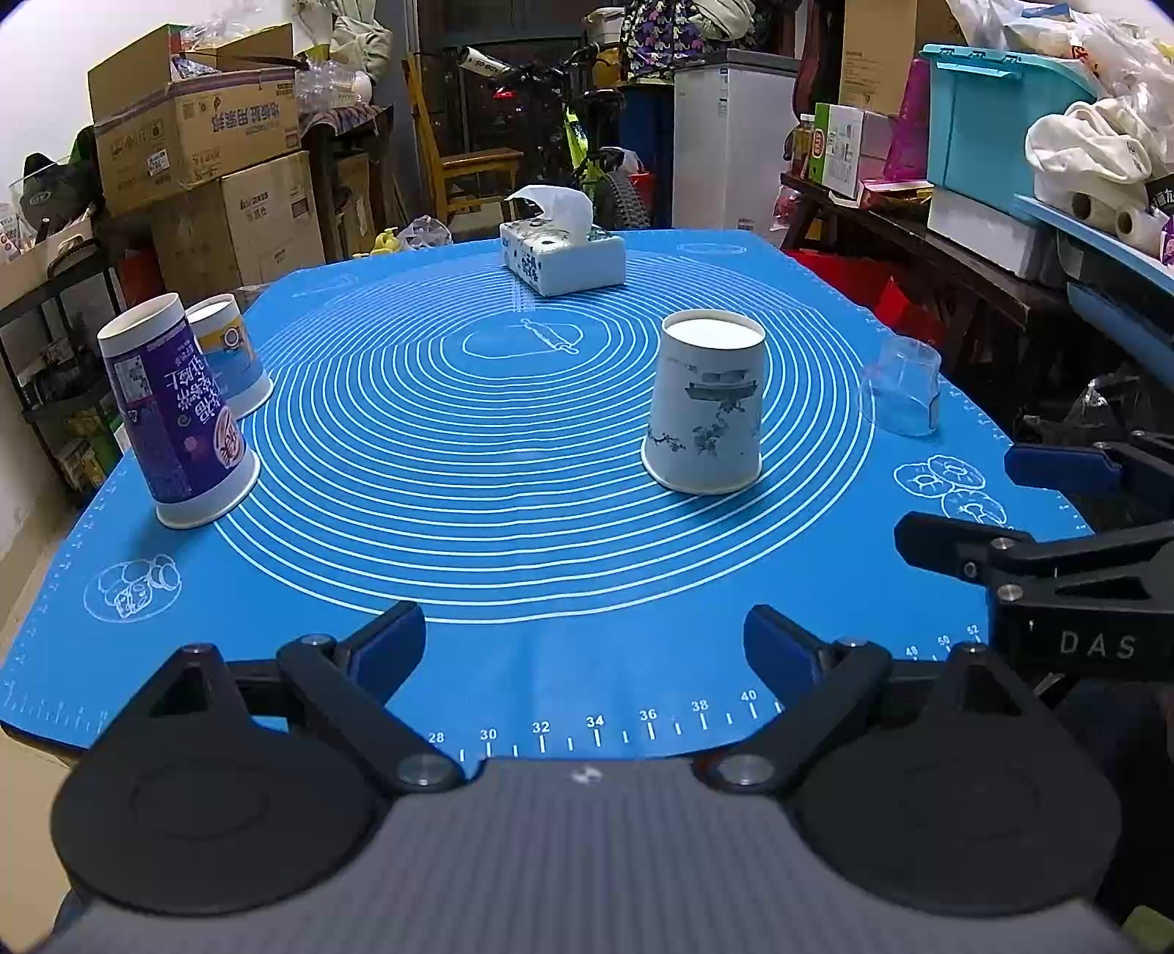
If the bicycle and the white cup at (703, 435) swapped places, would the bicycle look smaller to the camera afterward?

no

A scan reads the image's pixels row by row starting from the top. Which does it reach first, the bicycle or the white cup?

the bicycle

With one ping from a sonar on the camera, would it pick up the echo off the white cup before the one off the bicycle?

yes

